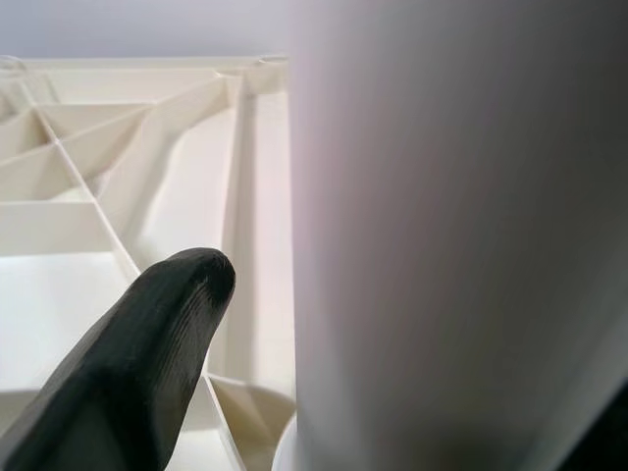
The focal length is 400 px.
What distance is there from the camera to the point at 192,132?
33.9 cm

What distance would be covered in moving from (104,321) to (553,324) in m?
0.076

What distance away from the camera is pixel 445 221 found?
0.068 metres

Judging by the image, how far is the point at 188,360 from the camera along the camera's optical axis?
7.1 cm

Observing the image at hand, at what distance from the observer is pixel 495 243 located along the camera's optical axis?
65 millimetres

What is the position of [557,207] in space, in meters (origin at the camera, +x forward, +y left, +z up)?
(0.060, -0.037, 0.003)

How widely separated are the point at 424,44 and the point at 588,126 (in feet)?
0.088

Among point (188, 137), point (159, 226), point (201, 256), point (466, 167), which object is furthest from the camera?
point (188, 137)

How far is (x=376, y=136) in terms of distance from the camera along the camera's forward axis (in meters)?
0.075

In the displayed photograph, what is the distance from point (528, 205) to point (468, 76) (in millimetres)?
22

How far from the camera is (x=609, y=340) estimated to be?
65mm

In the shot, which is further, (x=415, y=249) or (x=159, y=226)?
(x=159, y=226)

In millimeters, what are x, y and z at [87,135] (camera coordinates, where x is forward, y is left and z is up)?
(268, 153, 64)

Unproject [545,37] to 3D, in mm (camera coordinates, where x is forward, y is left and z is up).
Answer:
(51, -30, 25)

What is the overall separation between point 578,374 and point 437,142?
0.048 metres

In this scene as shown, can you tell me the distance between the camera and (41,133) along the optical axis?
30.5 cm

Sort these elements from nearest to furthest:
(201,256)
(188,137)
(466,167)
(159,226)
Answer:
(466,167) → (201,256) → (159,226) → (188,137)

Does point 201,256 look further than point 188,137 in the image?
No

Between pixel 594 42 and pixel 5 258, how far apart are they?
0.845ft

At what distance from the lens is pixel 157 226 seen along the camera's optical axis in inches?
9.22

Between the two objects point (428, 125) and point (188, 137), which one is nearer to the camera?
point (428, 125)

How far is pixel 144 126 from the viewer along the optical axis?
290 millimetres
